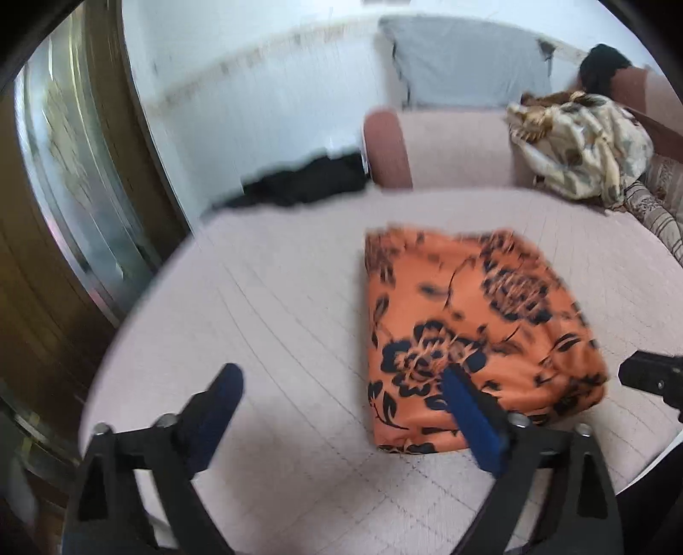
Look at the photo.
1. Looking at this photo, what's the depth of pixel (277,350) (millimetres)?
258 millimetres
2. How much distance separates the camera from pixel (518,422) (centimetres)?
6.2 centimetres
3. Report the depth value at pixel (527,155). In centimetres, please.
46.3 centimetres
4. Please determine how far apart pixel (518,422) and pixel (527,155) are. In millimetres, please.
696 millimetres
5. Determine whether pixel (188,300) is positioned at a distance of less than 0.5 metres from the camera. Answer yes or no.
Yes
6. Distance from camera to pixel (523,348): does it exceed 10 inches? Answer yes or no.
No
